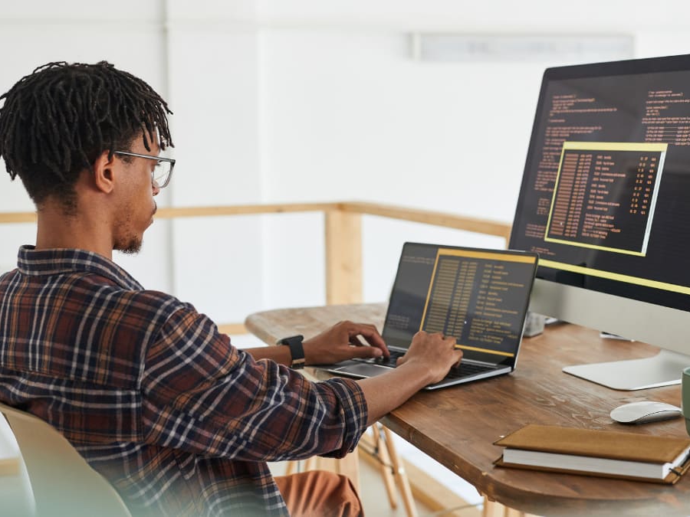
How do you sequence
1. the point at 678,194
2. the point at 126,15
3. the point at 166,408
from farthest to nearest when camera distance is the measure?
the point at 126,15, the point at 678,194, the point at 166,408

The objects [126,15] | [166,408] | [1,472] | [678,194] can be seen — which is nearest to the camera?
[166,408]

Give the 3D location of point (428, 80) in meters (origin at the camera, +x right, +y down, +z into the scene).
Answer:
(0.51, -1.09, 5.36)

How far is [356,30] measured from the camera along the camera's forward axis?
5.19 metres

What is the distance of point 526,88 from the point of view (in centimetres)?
556

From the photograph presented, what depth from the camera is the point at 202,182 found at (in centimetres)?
485

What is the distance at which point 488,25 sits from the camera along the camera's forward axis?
5.43m

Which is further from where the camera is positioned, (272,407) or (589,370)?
(589,370)

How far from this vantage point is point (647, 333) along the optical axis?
122cm

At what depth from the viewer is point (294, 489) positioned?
4.60 feet

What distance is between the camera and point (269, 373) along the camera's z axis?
3.17 ft

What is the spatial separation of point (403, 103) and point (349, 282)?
222cm

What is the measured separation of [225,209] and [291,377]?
2.39m

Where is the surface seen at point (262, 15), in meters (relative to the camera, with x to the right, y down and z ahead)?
(-0.47, -1.38, 4.98)

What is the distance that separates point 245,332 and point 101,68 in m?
3.03

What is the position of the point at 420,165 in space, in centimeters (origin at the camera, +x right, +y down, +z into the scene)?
(46, -57, 537)

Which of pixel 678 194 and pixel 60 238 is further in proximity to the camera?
pixel 678 194

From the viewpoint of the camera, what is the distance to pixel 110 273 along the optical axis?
38.5 inches

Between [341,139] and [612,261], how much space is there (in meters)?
4.00

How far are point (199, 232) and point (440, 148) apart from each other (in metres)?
1.60

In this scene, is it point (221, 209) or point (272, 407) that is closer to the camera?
point (272, 407)

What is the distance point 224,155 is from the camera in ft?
16.0

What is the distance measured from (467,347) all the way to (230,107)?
3.74 m
